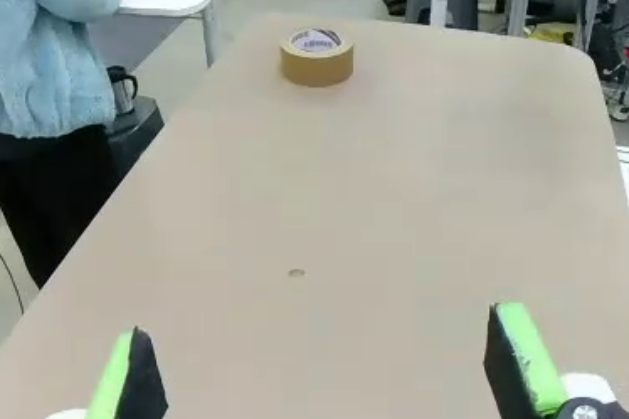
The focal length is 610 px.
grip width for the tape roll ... 10.5 centimetres
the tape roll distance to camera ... 85.6 centimetres
